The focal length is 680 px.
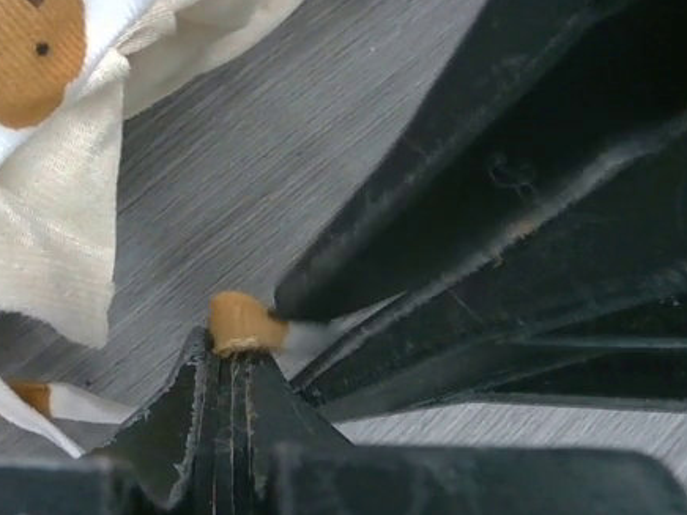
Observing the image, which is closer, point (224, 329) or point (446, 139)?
point (446, 139)

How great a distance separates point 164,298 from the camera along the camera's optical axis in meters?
0.264

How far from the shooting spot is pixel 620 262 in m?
0.081

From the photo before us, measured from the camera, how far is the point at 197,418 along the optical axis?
0.091m

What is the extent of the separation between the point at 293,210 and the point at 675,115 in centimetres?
18.6

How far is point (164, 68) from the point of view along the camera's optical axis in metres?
0.175

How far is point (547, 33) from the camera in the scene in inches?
3.57

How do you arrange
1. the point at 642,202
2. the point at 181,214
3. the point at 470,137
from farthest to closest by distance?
the point at 181,214, the point at 470,137, the point at 642,202

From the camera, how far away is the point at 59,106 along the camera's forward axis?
0.129m

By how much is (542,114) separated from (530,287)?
1.21 inches

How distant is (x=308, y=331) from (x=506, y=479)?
0.316 feet

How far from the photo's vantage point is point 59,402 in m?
0.219

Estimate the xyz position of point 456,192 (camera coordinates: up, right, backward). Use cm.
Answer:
(1.1, 1.8, -11.5)

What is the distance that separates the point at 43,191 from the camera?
145 millimetres

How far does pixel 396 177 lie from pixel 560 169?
0.031m

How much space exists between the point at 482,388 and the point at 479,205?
0.105 ft

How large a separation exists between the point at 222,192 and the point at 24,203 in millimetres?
142

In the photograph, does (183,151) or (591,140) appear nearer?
(591,140)

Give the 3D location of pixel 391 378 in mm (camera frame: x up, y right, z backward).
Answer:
(-18, 7, -105)

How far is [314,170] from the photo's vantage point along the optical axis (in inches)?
11.64

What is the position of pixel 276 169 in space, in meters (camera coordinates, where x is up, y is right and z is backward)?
(0.038, -0.029, -0.291)

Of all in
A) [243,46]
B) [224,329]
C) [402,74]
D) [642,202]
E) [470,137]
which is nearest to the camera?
[642,202]

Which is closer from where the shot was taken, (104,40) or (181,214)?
(104,40)
